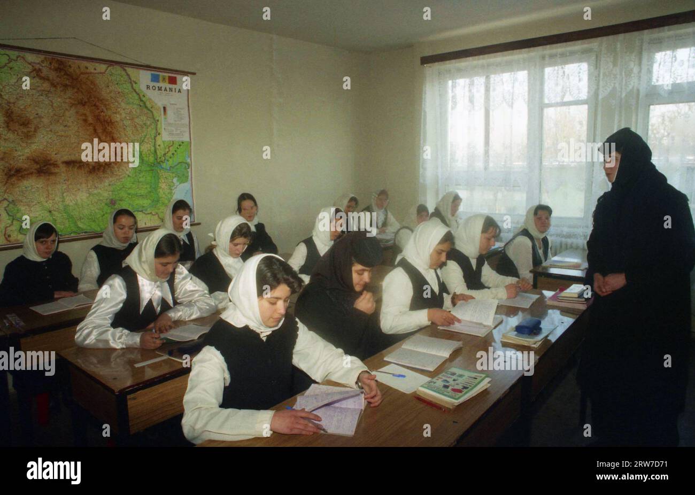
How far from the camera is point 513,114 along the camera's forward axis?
538 centimetres

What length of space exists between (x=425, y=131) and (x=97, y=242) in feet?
13.5

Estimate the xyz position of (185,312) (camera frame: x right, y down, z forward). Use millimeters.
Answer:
(-924, 371, 2629)

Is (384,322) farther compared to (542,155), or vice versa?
(542,155)

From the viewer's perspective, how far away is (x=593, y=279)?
2.56 meters

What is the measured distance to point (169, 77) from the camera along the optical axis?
445 centimetres

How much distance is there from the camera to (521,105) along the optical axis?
17.5ft

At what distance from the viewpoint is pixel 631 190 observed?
230 centimetres

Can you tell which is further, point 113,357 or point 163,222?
point 163,222

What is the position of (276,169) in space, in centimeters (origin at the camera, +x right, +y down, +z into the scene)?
(-88, -96, 566)

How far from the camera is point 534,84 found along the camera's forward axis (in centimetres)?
522

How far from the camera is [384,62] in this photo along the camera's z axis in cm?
649

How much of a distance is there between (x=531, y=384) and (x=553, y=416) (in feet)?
3.84

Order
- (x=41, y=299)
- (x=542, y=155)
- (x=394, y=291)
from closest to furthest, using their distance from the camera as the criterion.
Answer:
(x=394, y=291) < (x=41, y=299) < (x=542, y=155)

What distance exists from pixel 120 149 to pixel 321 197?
280cm

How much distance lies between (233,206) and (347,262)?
10.9 ft

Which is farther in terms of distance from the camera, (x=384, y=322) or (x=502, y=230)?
(x=502, y=230)

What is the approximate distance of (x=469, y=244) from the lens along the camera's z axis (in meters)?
3.29

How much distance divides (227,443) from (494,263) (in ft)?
14.9

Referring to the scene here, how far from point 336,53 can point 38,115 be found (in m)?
3.85

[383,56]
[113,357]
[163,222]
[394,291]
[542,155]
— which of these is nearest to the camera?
[113,357]

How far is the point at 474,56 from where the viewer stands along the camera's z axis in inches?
219

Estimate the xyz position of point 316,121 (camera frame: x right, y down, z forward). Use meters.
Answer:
(-0.42, -1.69, 6.14)
